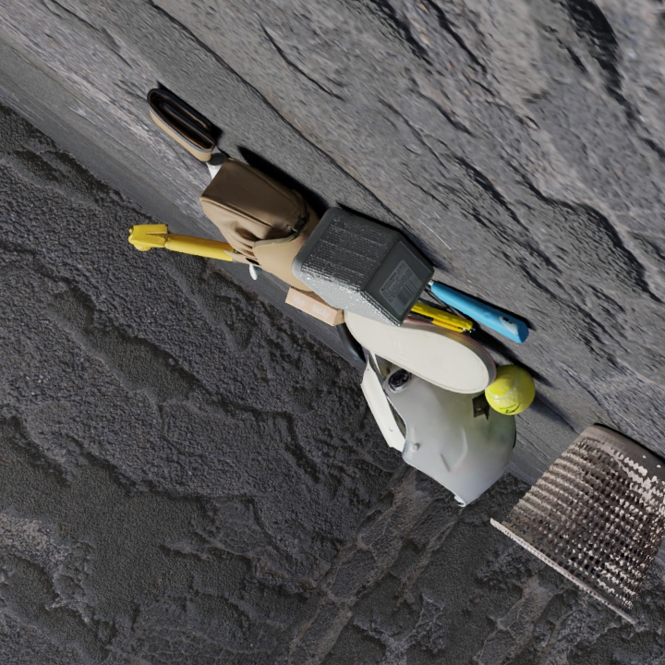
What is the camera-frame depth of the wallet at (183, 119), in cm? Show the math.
Opposite edges: (148, 92), (216, 150)
True size across the view ~ 10.5 cm
Size in pixels = sqrt((216 - 148)**2 + (150 - 92)**2) = 89 px
Focal length ~ 850 px
Distance from the camera = focal length * true size / size in pixels = 850 * 10.5 / 89 = 100.3 cm
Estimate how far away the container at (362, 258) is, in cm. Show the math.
Opposite edges: (312, 231), (415, 304)
True size across the view ~ 13.3 cm
Size in pixels = sqrt((415 - 312)**2 + (304 - 231)**2) = 126 px
Distance from the camera = focal length * true size / size in pixels = 850 * 13.3 / 126 = 89.7 cm
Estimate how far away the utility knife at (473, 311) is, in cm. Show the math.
Opposite edges: (429, 286), (528, 335)
True size across the view ~ 11.9 cm
Size in pixels = sqrt((528 - 429)**2 + (335 - 286)**2) = 110 px
Distance from the camera = focal length * true size / size in pixels = 850 * 11.9 / 110 = 92.0 cm
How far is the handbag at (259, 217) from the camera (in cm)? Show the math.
Opposite edges: (223, 161), (310, 290)
True size across the view ~ 18.8 cm
Size in pixels = sqrt((310 - 223)**2 + (290 - 161)**2) = 156 px
Distance from the camera = focal length * true size / size in pixels = 850 * 18.8 / 156 = 102.4 cm
